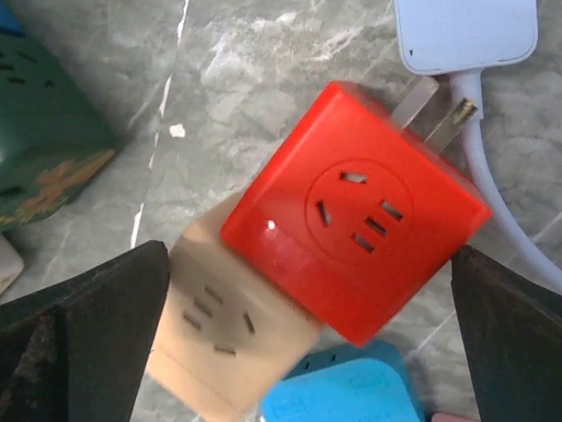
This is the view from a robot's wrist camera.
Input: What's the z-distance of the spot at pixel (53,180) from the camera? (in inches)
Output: 7.5
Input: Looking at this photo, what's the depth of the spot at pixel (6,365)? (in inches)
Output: 3.1
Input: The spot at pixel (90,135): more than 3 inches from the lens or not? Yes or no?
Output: yes
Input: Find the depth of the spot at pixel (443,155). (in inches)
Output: 7.0
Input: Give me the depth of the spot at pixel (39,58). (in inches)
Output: 7.7
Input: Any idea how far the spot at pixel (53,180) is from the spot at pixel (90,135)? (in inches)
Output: 0.9
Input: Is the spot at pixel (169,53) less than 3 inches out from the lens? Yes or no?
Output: no
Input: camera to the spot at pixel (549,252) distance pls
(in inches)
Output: 7.1
